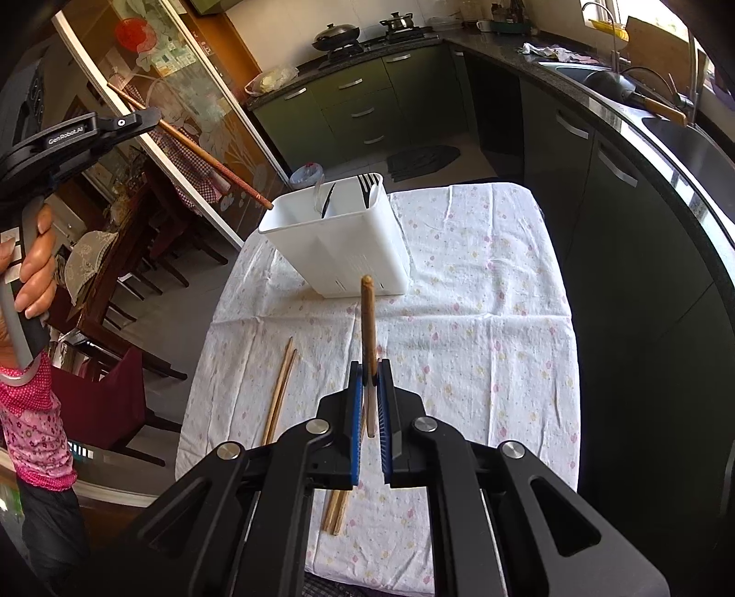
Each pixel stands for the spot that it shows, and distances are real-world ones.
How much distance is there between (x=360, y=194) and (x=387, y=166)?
1.703m

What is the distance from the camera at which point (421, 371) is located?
31.9 cm

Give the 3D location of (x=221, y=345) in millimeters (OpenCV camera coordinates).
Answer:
(-260, 76, 461)

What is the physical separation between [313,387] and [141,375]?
1.341 meters

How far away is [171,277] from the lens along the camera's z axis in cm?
220.9

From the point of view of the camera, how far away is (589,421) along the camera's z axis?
633mm

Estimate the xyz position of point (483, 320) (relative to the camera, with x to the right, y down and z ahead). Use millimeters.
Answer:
(140, 21, 315)

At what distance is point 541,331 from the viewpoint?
0.284m

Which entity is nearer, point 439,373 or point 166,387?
point 439,373

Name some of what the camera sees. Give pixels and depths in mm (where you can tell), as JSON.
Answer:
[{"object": "counter", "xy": [562, 87]}, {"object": "bin", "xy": [337, 248], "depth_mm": 305}, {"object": "fork", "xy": [366, 186], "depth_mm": 284}, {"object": "single chopstick", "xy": [368, 330], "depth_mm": 118}]

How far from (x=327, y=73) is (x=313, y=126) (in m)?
0.394

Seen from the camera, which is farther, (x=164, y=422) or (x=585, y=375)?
(x=164, y=422)

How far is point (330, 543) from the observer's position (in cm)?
24.1

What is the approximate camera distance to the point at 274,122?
1.500 meters

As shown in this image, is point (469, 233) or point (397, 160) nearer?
point (469, 233)

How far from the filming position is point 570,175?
55.9 cm

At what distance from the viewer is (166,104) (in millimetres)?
794

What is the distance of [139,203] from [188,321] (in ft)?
3.292
